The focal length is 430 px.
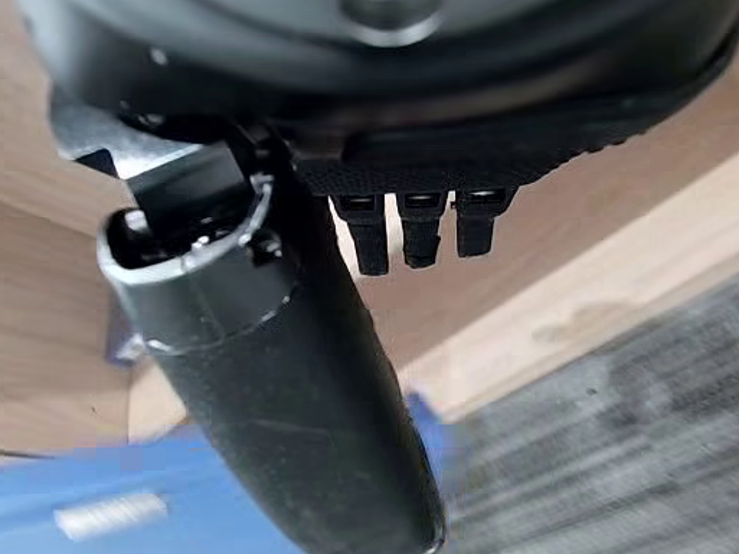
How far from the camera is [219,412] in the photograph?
0.249ft

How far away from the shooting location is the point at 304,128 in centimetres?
5.8

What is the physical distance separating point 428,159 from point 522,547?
75.1 centimetres

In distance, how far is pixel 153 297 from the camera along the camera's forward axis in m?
0.063

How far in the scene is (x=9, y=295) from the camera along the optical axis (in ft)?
1.582

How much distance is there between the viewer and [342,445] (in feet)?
0.284

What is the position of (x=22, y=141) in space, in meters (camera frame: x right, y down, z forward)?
(-0.368, -0.143, 0.469)

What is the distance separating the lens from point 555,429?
2.126ft

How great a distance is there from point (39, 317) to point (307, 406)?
54.9cm

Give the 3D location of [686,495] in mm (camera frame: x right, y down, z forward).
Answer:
(411, 284, 541)

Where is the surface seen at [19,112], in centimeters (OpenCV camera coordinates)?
(-35.2, -16.5, 44.6)

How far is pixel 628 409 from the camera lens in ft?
1.965

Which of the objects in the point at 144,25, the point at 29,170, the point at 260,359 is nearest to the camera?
the point at 144,25

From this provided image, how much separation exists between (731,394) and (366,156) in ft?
2.252

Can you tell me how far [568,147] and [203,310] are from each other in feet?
0.194

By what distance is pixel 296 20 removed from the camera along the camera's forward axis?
45 mm

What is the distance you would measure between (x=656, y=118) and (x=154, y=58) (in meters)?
0.065

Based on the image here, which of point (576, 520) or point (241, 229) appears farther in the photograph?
point (576, 520)

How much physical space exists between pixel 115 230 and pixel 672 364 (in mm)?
699

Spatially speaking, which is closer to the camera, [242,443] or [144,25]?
[144,25]

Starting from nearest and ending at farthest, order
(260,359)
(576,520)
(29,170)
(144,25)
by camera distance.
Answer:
(144,25) → (260,359) → (29,170) → (576,520)

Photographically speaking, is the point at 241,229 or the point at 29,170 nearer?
the point at 241,229

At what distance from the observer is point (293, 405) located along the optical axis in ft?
0.257
